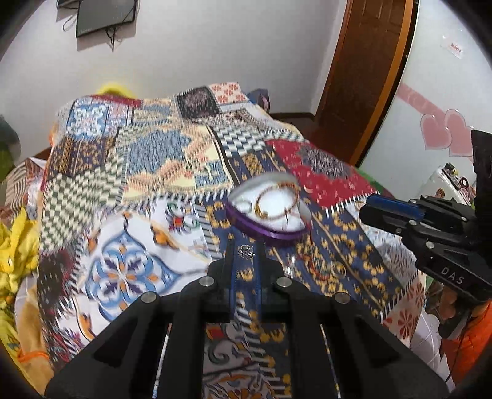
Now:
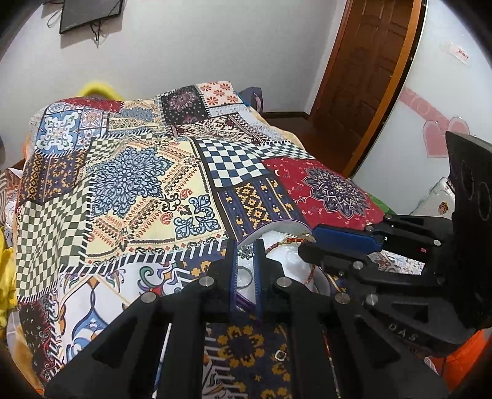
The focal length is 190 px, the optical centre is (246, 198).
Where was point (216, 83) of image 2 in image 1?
[226, 84]
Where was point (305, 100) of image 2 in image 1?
[310, 102]
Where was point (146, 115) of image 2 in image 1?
[165, 111]
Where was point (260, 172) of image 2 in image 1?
[261, 148]
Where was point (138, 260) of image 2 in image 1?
[167, 198]
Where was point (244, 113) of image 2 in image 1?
[250, 109]
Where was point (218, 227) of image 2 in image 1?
[228, 181]
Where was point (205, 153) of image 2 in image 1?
[218, 134]
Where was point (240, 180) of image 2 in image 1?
[245, 152]
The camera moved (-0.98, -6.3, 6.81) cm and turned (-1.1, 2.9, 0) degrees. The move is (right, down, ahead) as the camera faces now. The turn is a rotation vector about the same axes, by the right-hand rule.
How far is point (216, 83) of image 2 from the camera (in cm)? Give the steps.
Same point in image 1: (226, 84)
Lens distortion: too large to triangulate
Estimated depth ≈ 59.5 cm
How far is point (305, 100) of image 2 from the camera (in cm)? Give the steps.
Same point in image 1: (310, 102)
Lens distortion: too large to triangulate
Estimated depth ≈ 185.5 cm
